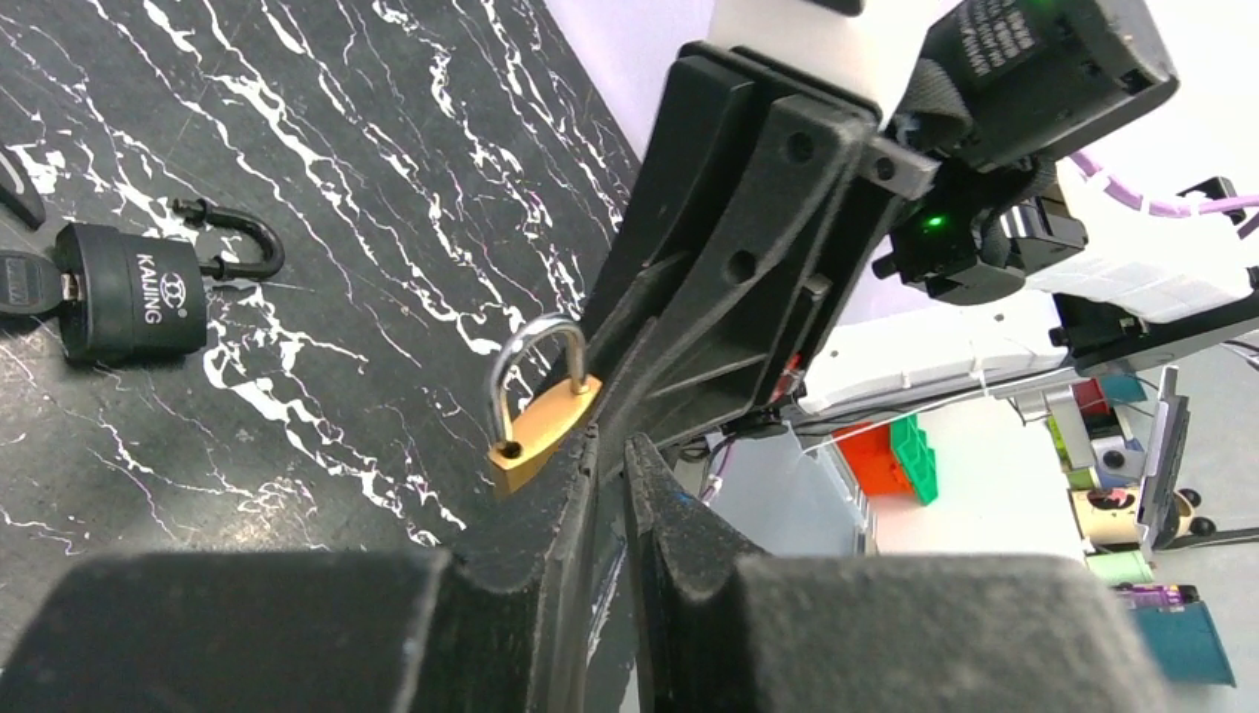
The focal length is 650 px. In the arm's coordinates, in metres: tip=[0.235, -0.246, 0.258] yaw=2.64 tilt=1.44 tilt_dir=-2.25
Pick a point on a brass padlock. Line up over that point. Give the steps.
Brass padlock: pixel (526, 437)
Going straight down, the gripper lands at: (175, 558)
Error right in the image ≈ -0.004 m
Error up in the image ≈ 0.005 m
Image right, in the arm's axes = (cos(yaw), sin(yaw)) = (cos(2.64), sin(2.64)) = (-0.877, 0.481)
Image up, in the arm's axes = (-sin(yaw), cos(yaw)) = (-0.481, -0.877)
Move = error right × image right + error up × image up = -0.004 × (-0.877, 0.481) + 0.005 × (-0.481, -0.877) = (0.001, -0.006) m
Target = tip + move = (0.235, -0.246) + (0.001, -0.006) = (0.236, -0.252) m
Length of the move = √(0.001² + (-0.006)²) = 0.006 m
Already lined up (within 0.02 m)? 0.006 < 0.02, so yes
